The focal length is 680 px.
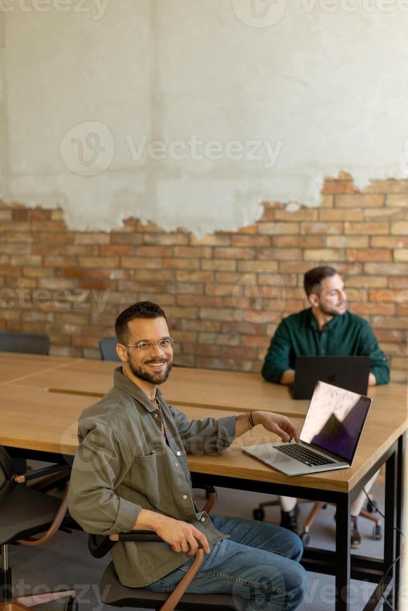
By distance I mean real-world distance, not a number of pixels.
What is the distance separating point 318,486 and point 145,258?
3005 mm

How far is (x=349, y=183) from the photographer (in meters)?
4.28

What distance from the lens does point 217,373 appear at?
3859 millimetres

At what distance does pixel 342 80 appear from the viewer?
167 inches

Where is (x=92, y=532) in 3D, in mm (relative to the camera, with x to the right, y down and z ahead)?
(-320, 654, 1968)

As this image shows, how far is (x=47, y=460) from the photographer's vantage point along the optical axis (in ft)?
8.66

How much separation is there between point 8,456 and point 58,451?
0.63 ft

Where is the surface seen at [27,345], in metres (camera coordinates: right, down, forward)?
(-1.15, 0.26, 4.46)

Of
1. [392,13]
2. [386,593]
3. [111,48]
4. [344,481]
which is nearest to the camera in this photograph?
[344,481]

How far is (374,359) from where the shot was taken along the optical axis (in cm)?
354

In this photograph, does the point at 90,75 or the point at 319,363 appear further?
the point at 90,75

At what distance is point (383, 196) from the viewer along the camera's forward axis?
4203mm

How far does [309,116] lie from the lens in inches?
171

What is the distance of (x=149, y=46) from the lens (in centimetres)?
474

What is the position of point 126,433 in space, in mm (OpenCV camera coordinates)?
(-236, 390, 2082)

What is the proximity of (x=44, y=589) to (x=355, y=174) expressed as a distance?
2921mm

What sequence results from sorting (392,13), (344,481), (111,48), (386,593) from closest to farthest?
(344,481), (386,593), (392,13), (111,48)

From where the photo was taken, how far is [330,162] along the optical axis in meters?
4.32

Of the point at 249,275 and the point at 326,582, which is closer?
the point at 326,582

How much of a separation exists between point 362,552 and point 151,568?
1643 mm

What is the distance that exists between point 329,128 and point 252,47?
745 millimetres

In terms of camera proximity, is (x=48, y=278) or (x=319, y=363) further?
(x=48, y=278)

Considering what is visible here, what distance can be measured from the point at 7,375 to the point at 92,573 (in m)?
1.21
